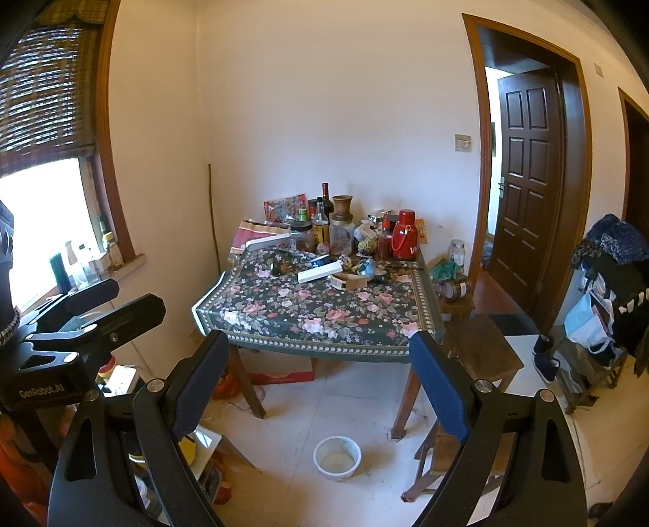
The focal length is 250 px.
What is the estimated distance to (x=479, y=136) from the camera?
0.911m

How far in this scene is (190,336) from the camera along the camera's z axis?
4.207 ft

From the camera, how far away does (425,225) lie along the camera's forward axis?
1207mm

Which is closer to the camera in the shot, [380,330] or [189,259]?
[380,330]

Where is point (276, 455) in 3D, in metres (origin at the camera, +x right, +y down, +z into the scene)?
(-0.191, 0.873, 0.913)

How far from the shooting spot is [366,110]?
40.08 inches

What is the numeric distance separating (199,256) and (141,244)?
43.8 cm

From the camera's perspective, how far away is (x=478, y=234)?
1.129m

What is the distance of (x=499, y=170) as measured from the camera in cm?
174.4

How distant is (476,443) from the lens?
0.048m

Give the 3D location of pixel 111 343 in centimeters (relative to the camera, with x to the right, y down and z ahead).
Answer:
(-9.4, 3.4, 8.2)

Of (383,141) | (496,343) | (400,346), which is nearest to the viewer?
(400,346)

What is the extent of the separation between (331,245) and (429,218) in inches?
22.06

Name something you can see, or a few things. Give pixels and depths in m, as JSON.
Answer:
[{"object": "crumpled teal wrapper", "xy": [367, 268], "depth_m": 0.804}, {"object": "table", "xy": [325, 316], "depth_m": 0.687}, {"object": "red thermos", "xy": [405, 240], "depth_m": 0.904}, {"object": "long white box", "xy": [319, 272], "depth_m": 0.869}, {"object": "white bowl", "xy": [337, 458], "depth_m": 0.869}]

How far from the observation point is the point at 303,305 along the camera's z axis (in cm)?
74.5

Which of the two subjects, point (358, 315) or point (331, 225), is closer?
point (358, 315)

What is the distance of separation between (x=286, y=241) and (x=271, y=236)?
0.098 m

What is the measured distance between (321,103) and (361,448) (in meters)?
1.666
